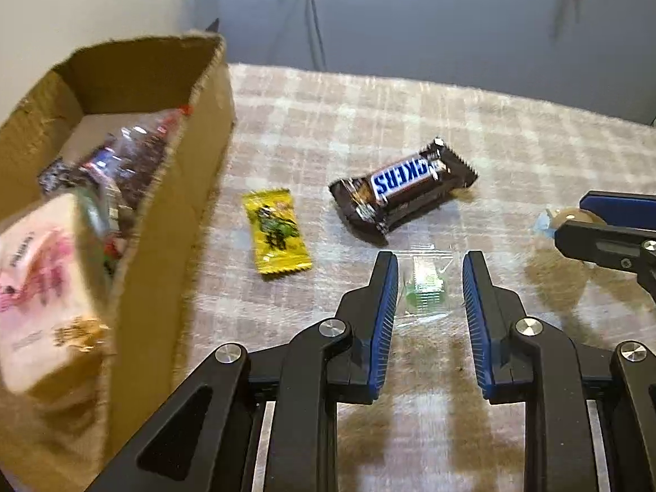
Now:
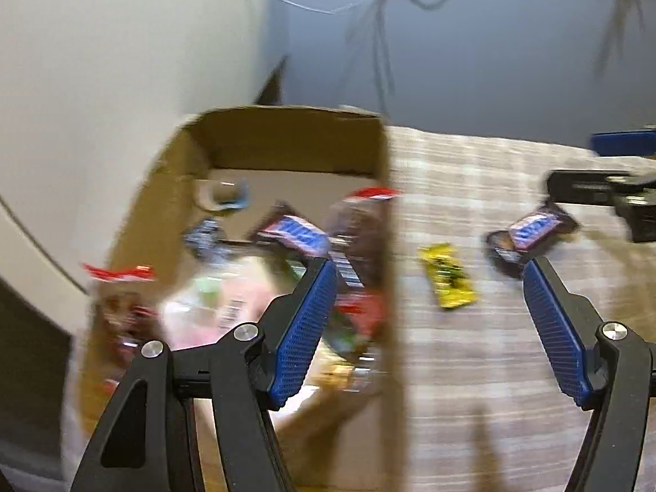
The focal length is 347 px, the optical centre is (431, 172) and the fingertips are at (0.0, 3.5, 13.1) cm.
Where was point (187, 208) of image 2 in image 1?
[51, 152]
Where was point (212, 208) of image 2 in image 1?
[74, 153]
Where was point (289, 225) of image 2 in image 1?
[103, 158]
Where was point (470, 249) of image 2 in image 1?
[316, 201]
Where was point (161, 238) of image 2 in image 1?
[20, 180]
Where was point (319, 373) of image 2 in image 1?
[62, 328]
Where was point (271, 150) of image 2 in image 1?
[130, 89]
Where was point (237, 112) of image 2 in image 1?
[99, 49]
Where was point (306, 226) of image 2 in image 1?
[112, 158]
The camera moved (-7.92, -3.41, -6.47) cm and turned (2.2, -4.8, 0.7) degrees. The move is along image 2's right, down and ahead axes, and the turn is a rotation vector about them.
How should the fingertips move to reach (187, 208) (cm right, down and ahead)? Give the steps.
Same point in image 1: (51, 152)
Lens distortion: too large to triangulate
Depth by eye ≈ 22.1 cm
Right of the camera ≈ -19.0 cm
Down from the camera ≈ 2.8 cm
From the fingertips = (right, down, depth) − fingertips = (-19.0, 2.8, 22.1) − (0.0, 3.5, 13.1) = (-19.0, -0.7, 9.0) cm
If I closed now, would that point be between the fingertips? no
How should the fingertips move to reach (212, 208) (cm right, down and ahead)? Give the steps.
Same point in image 1: (74, 153)
Lens distortion: too large to triangulate
Depth by eye ≈ 23.2 cm
Right of the camera ≈ -17.2 cm
Down from the camera ≈ 2.8 cm
From the fingertips = (right, down, depth) − fingertips = (-17.2, 2.8, 23.2) − (0.0, 3.5, 13.1) = (-17.2, -0.7, 10.1) cm
If I closed now, would that point be between the fingertips? no
